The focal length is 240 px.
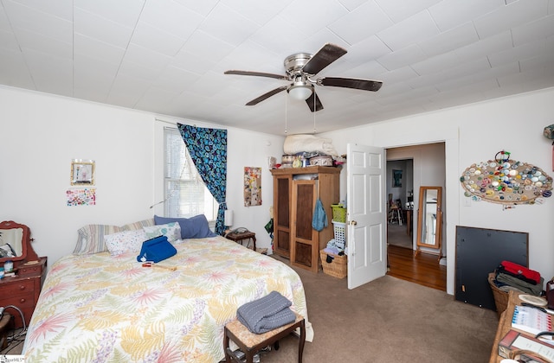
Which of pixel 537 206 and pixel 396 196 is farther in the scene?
pixel 396 196

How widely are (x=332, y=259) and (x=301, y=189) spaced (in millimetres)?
1242

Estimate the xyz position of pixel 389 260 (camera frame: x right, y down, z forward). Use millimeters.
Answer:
(2159, 1514, 4578)

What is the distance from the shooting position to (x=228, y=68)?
2.13 m

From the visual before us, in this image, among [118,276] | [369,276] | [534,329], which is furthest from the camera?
[369,276]

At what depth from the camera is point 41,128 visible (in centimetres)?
272

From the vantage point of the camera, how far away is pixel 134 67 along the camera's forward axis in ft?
7.00

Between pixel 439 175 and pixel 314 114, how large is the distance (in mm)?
3225

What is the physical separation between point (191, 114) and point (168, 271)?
2.30 metres

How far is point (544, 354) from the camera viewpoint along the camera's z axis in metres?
1.05

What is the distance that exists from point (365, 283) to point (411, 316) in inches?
34.2

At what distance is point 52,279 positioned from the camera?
6.66ft

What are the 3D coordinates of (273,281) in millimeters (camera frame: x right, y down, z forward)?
(-35, 889, 2131)

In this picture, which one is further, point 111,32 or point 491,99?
point 491,99

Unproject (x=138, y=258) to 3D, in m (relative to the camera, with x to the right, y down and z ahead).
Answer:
(-1.41, 0.79, 2.44)

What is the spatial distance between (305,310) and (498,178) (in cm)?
271

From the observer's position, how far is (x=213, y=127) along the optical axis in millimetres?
4105

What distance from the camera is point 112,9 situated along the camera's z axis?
1412 millimetres

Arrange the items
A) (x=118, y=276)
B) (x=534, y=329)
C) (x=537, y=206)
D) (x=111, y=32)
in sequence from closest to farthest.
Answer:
(x=534, y=329)
(x=111, y=32)
(x=118, y=276)
(x=537, y=206)

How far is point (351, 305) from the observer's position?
286 cm

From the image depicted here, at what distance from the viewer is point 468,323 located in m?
2.51

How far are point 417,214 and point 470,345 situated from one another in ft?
10.7

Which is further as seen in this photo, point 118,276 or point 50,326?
point 118,276
